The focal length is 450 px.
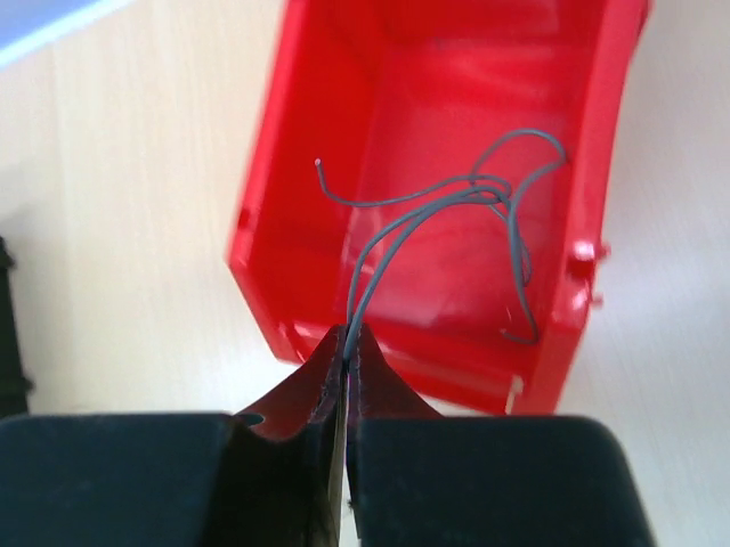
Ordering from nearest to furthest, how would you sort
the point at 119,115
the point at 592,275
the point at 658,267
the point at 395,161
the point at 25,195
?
the point at 592,275
the point at 658,267
the point at 395,161
the point at 119,115
the point at 25,195

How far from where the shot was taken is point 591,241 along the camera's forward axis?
12.3cm

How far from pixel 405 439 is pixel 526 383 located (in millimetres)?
131

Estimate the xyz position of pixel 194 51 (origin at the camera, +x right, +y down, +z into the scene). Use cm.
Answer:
(-10.8, -14.1, 28.0)

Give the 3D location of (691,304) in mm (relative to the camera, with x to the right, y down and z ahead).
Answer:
(130, 11, 179)

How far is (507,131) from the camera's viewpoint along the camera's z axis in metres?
0.208

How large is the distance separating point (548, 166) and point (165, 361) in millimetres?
230

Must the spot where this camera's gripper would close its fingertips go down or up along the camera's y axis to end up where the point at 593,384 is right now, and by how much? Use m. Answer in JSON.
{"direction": "down", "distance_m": 0.026}

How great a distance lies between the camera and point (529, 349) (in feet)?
0.640

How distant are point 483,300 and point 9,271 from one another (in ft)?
1.068

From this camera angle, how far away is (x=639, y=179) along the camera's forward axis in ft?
0.622

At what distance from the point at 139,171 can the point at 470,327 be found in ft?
0.742

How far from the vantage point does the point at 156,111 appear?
285mm

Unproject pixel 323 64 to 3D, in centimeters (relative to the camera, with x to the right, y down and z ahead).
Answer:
(-1.7, -8.4, 17.8)

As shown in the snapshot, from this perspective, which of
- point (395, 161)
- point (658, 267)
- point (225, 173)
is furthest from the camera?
point (225, 173)

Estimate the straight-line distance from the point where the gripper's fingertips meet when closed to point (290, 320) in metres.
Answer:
0.049

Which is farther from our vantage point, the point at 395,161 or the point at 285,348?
the point at 395,161

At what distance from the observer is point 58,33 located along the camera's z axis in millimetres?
325

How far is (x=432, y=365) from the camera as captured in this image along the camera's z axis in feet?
0.549

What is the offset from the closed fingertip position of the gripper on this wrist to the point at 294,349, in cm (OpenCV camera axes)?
(-2.5, 1.1, 4.1)

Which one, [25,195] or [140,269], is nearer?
[140,269]

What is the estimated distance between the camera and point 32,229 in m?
0.313

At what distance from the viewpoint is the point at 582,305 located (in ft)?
0.401

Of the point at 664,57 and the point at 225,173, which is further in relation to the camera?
the point at 225,173

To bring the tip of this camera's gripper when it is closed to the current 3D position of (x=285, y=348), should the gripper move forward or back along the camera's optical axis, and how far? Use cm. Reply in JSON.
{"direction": "forward", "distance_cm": 4.1}

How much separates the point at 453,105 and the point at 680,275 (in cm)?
12.4

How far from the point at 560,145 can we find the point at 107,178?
27.3 centimetres
